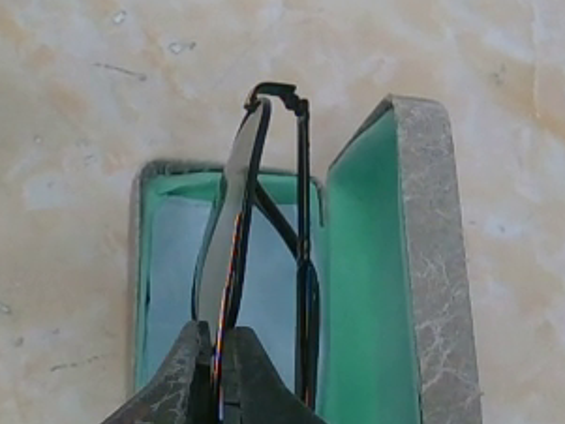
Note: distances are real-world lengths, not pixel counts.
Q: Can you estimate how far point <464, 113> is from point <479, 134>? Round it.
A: 1 cm
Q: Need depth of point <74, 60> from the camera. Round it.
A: It's roughly 26 cm from the lens.
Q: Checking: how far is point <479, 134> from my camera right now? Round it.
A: It's about 31 cm away.
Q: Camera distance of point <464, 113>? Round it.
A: About 31 cm.
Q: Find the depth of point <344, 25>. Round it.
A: About 30 cm.
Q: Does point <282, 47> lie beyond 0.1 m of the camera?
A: Yep
